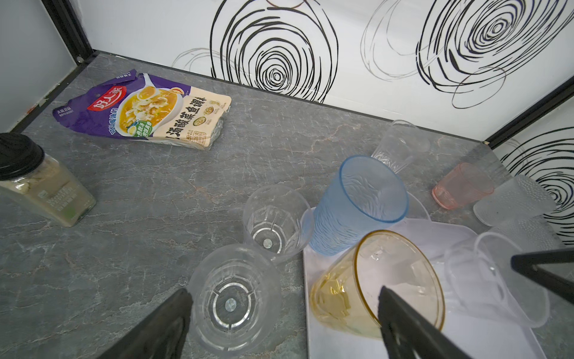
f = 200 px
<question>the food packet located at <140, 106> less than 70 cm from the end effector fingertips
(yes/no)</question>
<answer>yes</answer>
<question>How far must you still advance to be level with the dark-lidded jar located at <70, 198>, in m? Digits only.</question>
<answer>0.136</answer>
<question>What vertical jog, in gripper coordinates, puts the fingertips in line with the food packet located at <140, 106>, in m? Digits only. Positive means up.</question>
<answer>0.038</answer>
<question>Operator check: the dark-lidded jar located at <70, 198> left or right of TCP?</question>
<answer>left</answer>
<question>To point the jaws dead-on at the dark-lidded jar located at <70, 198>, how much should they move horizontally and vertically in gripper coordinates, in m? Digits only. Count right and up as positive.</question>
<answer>(-0.248, -0.033)</answer>
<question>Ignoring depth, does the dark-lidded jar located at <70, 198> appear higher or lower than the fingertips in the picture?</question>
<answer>higher</answer>
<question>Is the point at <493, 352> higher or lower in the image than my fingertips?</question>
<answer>lower</answer>
